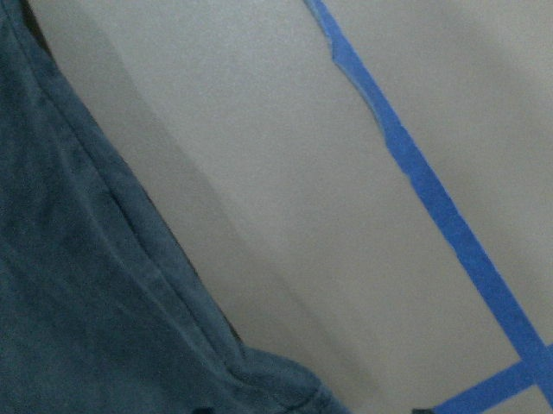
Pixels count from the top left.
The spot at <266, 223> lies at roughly 0.163 m from the camera.
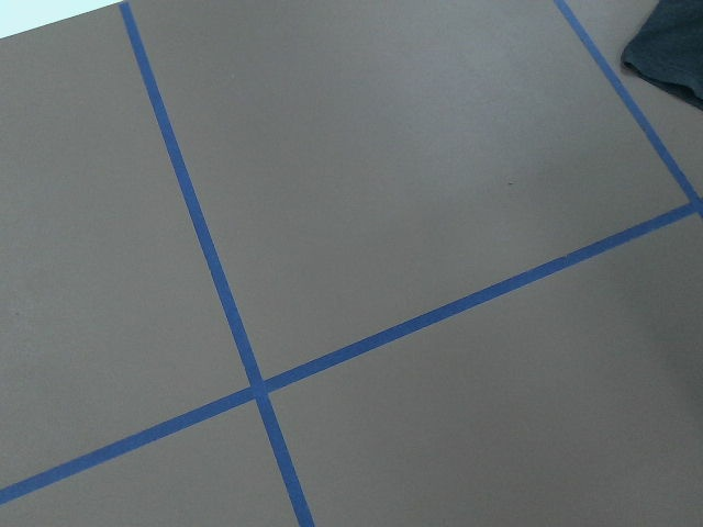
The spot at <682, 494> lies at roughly 0.369 m from the camera.
